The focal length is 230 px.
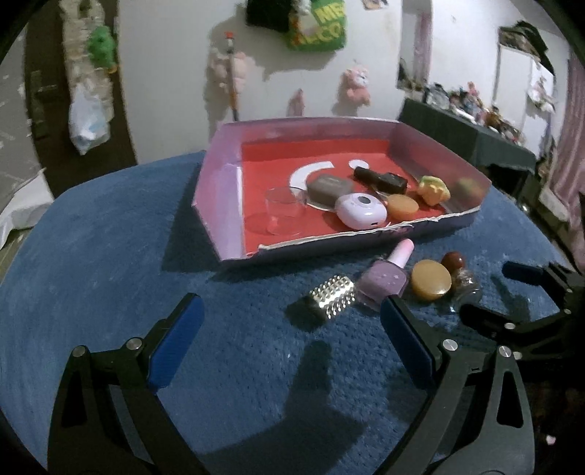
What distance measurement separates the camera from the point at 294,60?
1016 mm

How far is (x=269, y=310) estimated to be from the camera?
0.514 ft

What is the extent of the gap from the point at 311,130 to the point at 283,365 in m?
0.323

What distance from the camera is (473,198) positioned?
226mm

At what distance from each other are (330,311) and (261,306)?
5.2cm

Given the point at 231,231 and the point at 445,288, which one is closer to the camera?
the point at 445,288

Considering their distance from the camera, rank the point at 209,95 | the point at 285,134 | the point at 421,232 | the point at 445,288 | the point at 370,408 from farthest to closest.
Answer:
the point at 209,95 → the point at 285,134 → the point at 421,232 → the point at 445,288 → the point at 370,408

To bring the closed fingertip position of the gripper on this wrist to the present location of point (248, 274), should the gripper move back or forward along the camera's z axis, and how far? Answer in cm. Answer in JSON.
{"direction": "forward", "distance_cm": 5.0}

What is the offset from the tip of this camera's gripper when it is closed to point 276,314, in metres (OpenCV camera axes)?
(-0.010, 0.024, 0.024)

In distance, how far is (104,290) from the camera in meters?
0.156

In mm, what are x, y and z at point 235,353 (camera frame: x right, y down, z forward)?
(-36, 80, 130)

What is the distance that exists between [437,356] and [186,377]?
0.464 ft

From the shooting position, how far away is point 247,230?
8.52 inches

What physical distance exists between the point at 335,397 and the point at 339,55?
59.37 inches

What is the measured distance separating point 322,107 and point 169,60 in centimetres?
98.3

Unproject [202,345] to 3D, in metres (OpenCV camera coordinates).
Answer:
(-0.061, 0.077, 0.133)

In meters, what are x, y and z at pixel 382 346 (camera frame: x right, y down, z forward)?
(0.064, 0.079, 0.133)

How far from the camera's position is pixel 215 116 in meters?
1.149

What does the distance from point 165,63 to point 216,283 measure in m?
1.354

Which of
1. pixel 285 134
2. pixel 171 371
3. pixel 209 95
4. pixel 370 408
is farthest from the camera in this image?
pixel 209 95

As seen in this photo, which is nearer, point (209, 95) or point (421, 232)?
point (421, 232)

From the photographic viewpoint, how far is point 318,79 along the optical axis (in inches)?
44.05

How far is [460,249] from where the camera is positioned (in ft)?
0.659

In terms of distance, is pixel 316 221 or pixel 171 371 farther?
pixel 316 221

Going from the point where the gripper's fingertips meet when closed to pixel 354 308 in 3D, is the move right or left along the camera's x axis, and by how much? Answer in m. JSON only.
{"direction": "right", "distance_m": 0.048}

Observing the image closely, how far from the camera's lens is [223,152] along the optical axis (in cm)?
29.8

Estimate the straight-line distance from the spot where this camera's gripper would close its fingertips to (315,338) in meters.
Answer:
0.042
